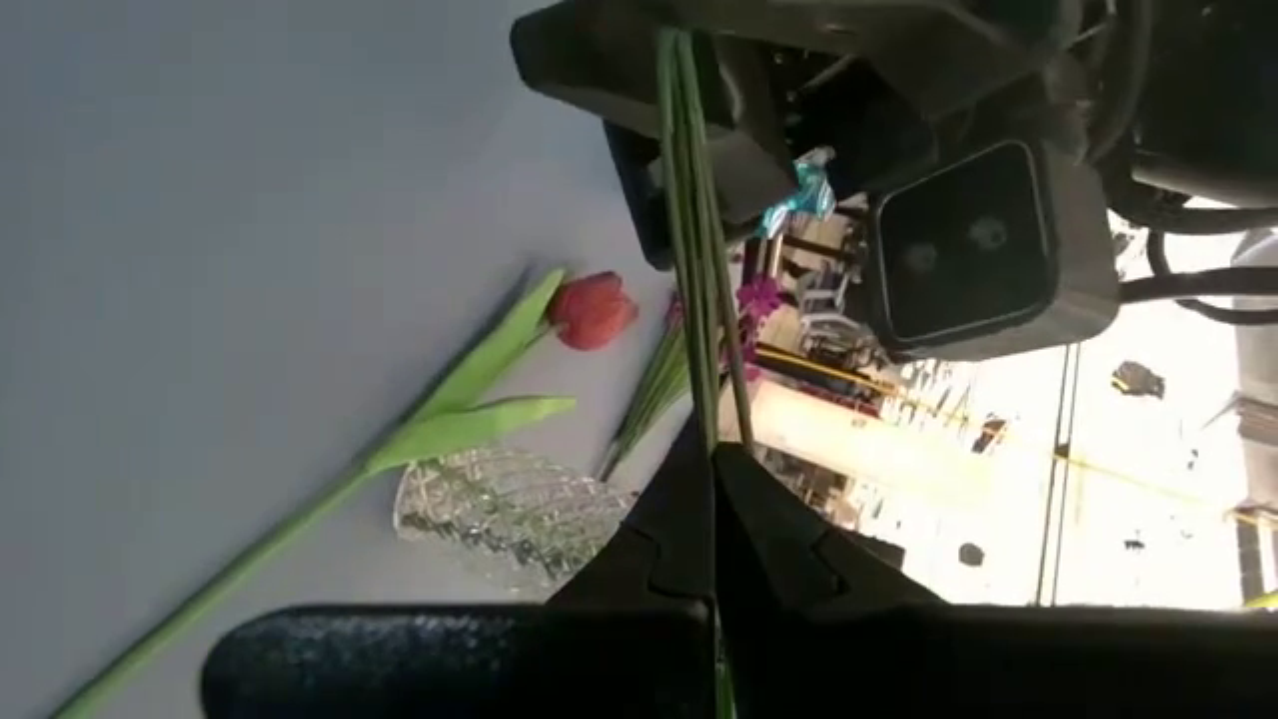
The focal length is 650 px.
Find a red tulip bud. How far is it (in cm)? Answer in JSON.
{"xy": [592, 310], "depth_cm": 30.9}
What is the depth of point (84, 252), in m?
0.128
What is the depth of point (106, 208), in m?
0.129
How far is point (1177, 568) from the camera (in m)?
3.055
